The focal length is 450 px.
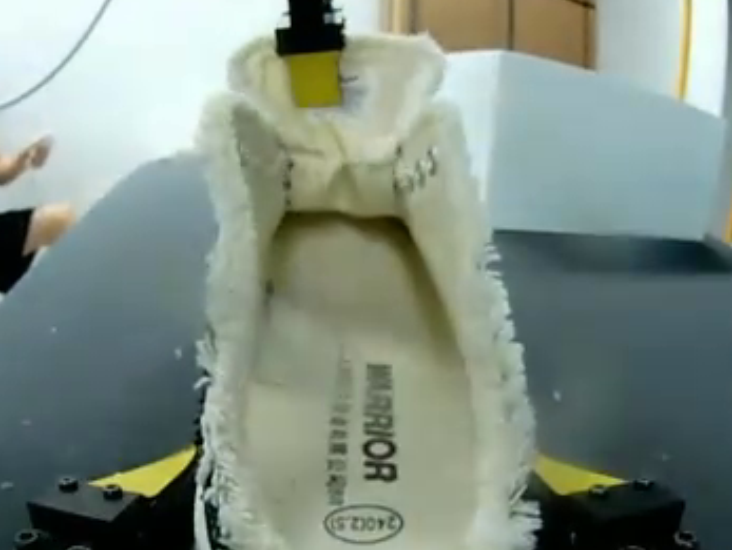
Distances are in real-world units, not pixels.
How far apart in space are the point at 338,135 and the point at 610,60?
1.700 meters

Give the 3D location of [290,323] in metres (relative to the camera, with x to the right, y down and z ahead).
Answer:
(-0.025, 0.016, 0.143)

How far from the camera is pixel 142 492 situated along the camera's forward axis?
0.244 feet

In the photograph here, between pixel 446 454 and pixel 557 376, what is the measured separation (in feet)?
0.310

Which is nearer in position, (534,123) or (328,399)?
(328,399)

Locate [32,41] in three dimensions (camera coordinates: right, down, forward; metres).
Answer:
(-1.193, -0.877, 1.115)

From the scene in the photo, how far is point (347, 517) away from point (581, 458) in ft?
0.295

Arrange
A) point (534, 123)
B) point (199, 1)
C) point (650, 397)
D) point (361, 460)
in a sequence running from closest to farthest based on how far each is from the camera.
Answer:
1. point (361, 460)
2. point (650, 397)
3. point (534, 123)
4. point (199, 1)

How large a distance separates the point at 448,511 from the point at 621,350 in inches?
5.96

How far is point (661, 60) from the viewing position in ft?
3.782

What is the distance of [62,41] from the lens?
1153 mm

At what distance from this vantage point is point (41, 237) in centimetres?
102.8

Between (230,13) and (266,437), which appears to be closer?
(266,437)

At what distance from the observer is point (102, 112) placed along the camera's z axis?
131.1 centimetres

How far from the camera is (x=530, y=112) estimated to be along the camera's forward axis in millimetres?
310

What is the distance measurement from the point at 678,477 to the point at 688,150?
365 mm

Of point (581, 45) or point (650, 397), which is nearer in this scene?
point (650, 397)

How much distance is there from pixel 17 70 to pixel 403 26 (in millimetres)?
1395

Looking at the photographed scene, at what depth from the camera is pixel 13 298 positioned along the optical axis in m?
0.215

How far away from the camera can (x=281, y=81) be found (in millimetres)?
176

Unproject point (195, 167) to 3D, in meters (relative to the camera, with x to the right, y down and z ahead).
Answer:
(-0.224, -0.145, 0.550)

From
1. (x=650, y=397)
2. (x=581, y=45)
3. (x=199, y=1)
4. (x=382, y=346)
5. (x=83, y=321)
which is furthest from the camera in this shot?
(x=581, y=45)

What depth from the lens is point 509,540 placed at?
0.076 metres
